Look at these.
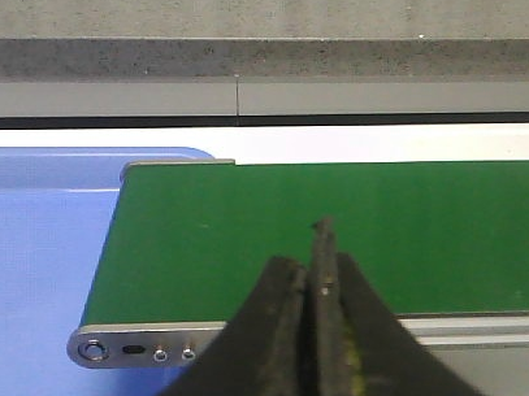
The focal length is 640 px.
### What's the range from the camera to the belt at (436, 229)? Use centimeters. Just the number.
39.8

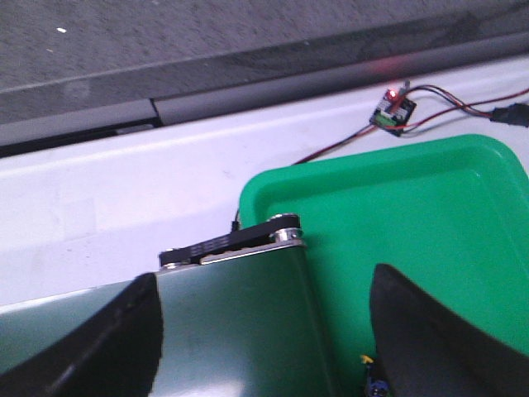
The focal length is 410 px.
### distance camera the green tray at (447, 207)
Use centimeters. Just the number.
38.1

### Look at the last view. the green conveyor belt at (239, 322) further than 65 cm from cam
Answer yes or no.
no

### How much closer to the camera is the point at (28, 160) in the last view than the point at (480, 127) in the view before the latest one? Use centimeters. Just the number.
20.1

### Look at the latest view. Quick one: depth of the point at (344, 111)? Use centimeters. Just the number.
43.8

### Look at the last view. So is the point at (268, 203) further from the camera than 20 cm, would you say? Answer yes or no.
yes

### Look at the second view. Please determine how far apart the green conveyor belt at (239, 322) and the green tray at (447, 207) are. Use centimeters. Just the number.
22.6

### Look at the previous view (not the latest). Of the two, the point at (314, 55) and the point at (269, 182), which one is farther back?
point at (314, 55)

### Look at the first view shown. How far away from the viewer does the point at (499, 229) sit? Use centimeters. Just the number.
39.6

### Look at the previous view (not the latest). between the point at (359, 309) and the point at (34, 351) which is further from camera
point at (34, 351)

